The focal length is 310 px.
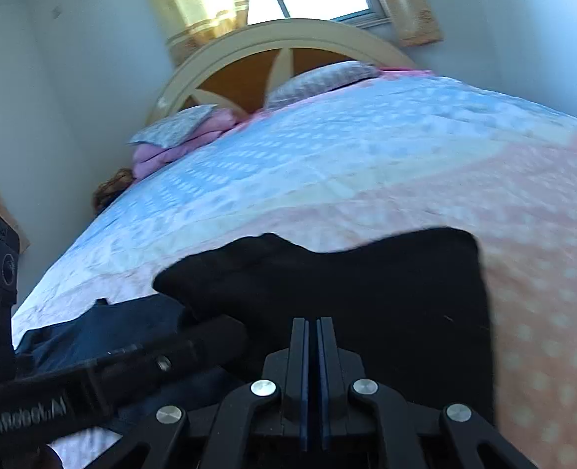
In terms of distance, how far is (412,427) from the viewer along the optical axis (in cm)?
5.7

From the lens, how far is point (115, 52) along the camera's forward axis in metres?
1.618

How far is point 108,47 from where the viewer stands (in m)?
1.596

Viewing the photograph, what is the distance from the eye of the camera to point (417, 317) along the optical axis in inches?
5.70

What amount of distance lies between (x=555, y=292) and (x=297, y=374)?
16.1 cm

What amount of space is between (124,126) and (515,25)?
2.598 meters

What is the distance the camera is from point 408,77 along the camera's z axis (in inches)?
40.56

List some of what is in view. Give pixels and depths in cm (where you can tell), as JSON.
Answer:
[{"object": "curved headboard", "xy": [255, 48], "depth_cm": 154.8}, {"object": "pants", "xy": [379, 282]}]

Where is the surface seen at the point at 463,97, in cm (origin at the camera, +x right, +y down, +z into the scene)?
(37.8, -30.8, 54.4)

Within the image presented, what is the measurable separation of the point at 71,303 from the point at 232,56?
1.615 m

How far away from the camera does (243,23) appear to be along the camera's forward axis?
1509 millimetres

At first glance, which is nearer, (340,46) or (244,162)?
(244,162)

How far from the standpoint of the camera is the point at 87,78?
1.706 m

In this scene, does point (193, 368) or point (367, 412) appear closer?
point (367, 412)

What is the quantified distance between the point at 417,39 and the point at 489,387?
1.846 meters

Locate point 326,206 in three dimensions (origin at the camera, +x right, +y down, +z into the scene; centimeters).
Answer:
(4.6, -3.4, 36.8)

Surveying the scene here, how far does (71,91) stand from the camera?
68.82 inches

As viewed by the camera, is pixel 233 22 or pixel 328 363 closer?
pixel 328 363
